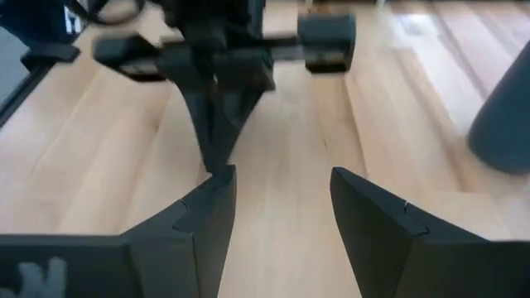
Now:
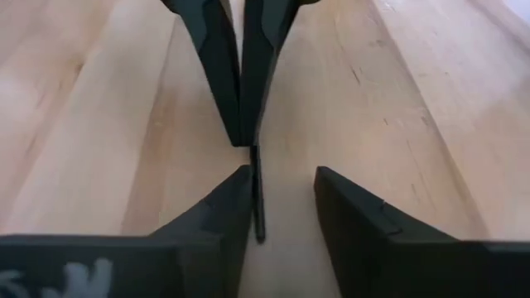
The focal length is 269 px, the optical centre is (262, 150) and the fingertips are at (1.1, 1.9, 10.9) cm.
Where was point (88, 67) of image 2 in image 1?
[161, 126]
